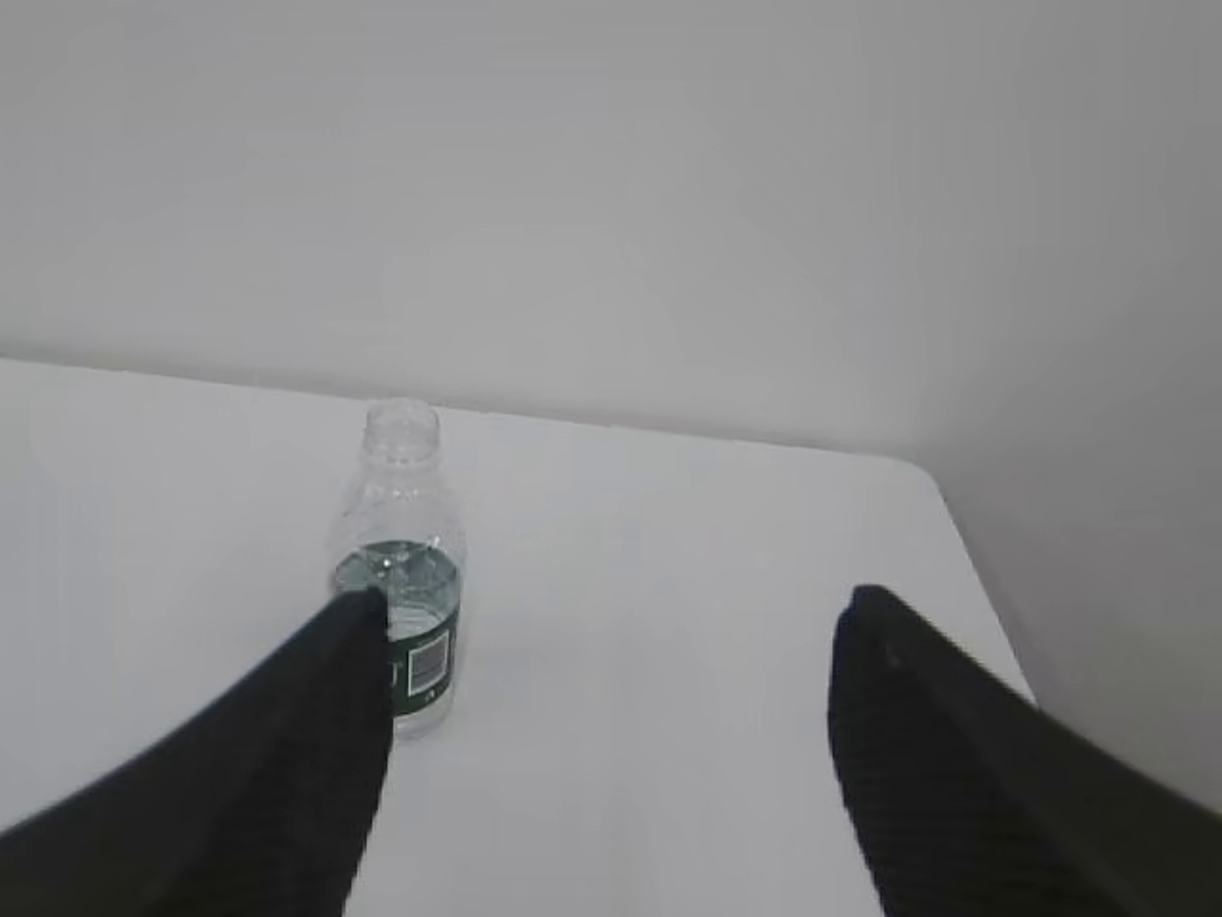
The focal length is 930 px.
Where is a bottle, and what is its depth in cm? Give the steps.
Location: (396, 533)
Opposite edges: (335, 569), (463, 569)
Size in pixels = 463 - 335 = 128 px
Actual size ≈ 5.3 cm
Depth = focal length * actual size / size in pixels = 930 * 5.3 / 128 = 38.5 cm
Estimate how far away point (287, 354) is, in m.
0.705
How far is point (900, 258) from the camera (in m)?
0.652
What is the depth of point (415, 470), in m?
0.375
